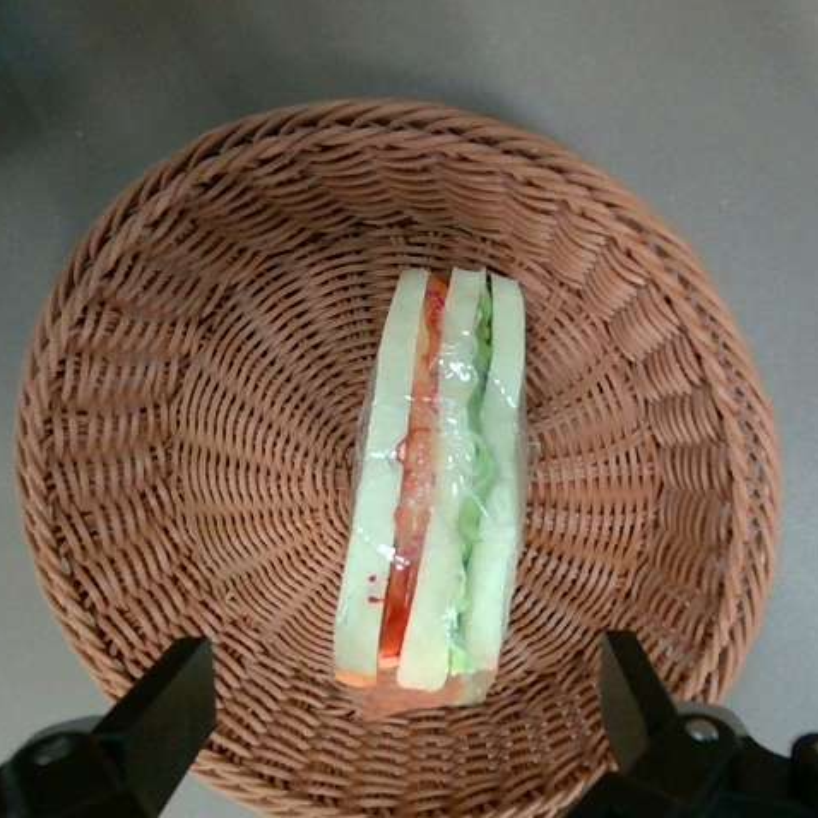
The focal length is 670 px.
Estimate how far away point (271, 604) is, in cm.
30.7
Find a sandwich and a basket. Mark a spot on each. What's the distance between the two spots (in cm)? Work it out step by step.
Sandwich: at (440, 485), depth ≈ 20.1 cm
Basket: at (141, 389), depth ≈ 28.3 cm
Offset across the image ≈ 14.0 cm
Depth offset = 28.3 − 20.1 = 8.2 cm
Total distance = √(offset across the image² + depth offset²) = √(14.0² + 8.2²) = 16.2 cm
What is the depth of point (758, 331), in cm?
27.5
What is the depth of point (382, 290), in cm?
27.5
